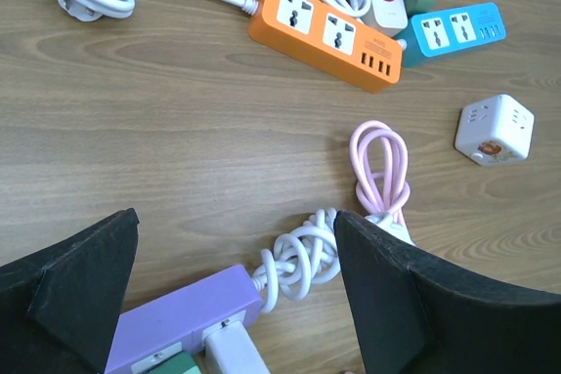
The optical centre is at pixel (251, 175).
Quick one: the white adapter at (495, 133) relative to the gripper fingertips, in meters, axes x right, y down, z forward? [0.266, -0.061, 0.255]
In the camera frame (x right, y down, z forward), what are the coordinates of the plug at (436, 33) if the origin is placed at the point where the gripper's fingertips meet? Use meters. [0.211, -0.173, 0.271]
